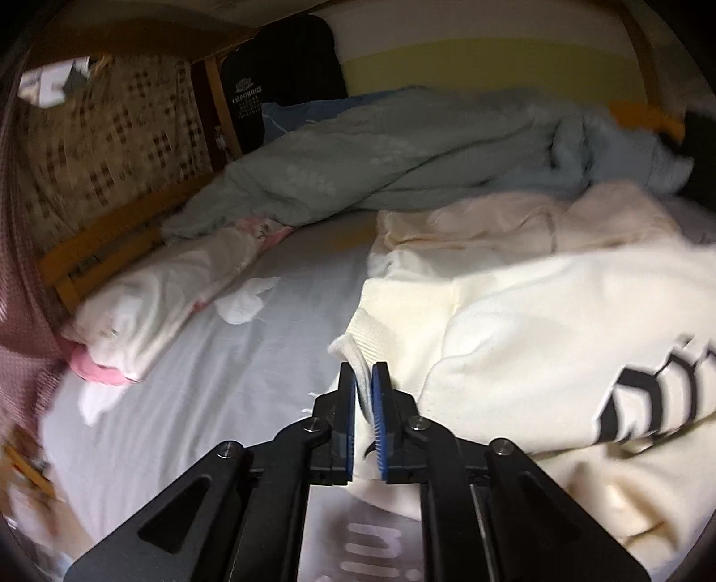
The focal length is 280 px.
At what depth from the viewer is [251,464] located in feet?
0.21

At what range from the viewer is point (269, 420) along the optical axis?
0.19m

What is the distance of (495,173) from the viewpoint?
0.51 m

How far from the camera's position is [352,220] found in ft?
1.98

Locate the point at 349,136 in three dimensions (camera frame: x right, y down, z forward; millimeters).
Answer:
(-13, -394, 589)

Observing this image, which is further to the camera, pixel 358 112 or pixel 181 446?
pixel 358 112

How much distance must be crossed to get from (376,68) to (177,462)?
1.21m

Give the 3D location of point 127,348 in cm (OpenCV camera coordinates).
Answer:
(-32.4, 7.2, 28.6)

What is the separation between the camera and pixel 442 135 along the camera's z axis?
20.65 inches

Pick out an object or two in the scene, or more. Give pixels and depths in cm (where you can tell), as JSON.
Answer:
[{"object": "cream sweatshirt", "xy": [537, 323]}, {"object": "pale pink garment", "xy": [515, 224], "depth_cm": 35.6}, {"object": "rumpled grey-blue duvet", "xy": [403, 157], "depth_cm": 54.4}, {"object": "pillow", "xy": [148, 305], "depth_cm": 33.5}, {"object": "grey bed sheet", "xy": [233, 358], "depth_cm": 26.3}]

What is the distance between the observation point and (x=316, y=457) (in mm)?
68

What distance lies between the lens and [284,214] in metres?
0.64

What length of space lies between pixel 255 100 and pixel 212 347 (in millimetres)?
1080

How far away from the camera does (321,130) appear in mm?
636

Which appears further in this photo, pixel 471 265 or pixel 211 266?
pixel 211 266

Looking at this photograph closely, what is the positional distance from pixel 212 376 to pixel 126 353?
183mm

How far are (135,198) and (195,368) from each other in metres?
0.71

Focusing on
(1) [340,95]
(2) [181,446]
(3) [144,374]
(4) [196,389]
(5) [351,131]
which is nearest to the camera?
(2) [181,446]
